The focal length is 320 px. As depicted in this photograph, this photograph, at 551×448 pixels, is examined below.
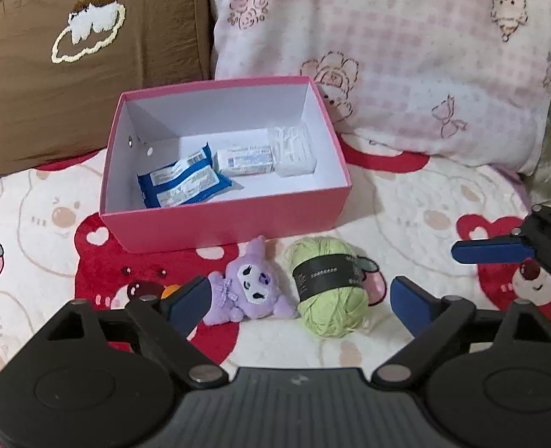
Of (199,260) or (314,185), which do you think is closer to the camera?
(199,260)

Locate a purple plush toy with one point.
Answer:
(251, 286)

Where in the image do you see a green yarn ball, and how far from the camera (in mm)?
[331,288], 328 mm

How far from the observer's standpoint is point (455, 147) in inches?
19.04

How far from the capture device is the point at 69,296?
36.1cm

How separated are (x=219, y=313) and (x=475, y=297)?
34.6 cm

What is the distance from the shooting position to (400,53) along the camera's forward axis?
0.417 metres

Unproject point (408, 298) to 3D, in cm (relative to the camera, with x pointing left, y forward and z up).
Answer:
(-5.4, 12.1, -3.1)

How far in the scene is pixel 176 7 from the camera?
1.240ft

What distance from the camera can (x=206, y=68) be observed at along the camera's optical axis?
1.524ft

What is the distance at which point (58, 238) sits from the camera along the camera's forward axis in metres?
0.402

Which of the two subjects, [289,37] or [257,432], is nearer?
[257,432]

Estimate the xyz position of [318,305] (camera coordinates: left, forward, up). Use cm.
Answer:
(-4.4, 32.9, -8.6)

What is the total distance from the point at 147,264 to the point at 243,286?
0.443 feet

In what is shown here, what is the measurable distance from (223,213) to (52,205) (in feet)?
1.039

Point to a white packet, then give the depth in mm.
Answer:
(245, 160), 457 mm

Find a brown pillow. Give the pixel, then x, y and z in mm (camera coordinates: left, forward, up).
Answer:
(58, 52), at (359, 375, 267)

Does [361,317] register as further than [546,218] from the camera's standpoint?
Yes

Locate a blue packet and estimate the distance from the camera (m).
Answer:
(183, 185), 0.430 m

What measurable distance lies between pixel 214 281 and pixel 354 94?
1.142ft

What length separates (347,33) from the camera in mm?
409

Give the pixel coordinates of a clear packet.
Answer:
(294,147)

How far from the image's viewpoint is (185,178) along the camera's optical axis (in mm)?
432
